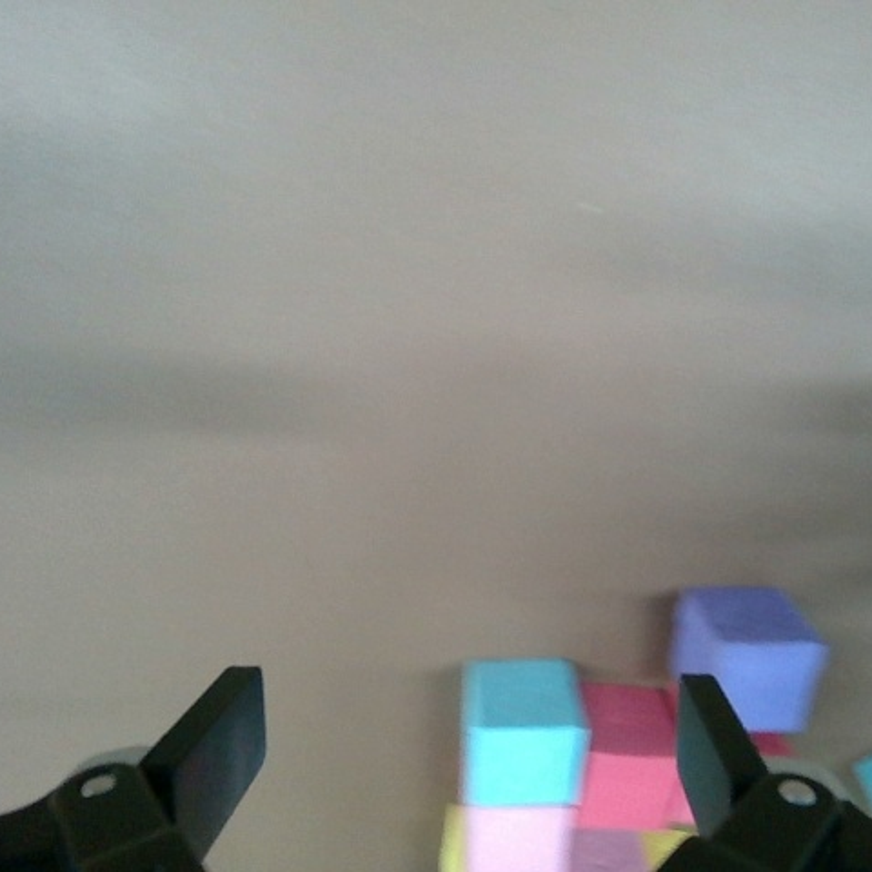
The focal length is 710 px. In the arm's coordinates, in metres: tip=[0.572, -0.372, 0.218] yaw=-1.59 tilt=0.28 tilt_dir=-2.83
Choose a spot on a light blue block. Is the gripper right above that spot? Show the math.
Light blue block: at (522, 731)
Spot straight below the gripper: (455, 415)
Offset right in the picture ~ 0.028 m
Offset up in the picture ~ -0.168 m
Picture right, in the arm's axes = (cos(yaw), sin(yaw)) = (cos(-1.59), sin(-1.59)) = (-0.019, -1.000)
Picture up, in the arm's axes = (-sin(yaw), cos(yaw)) = (1.000, -0.019)
Move = offset right * picture right + offset up * picture up = 0.028 * (-0.019, -1.000) + (-0.168) * (1.000, -0.019) = (-0.169, -0.025) m
Target = tip + move = (0.572, -0.372) + (-0.169, -0.025) = (0.403, -0.397) m
Distance to move = sqrt((-0.169)**2 + (-0.025)**2) = 0.171 m
Lined up (within 0.02 m)? 0.171 >= 0.02, so no
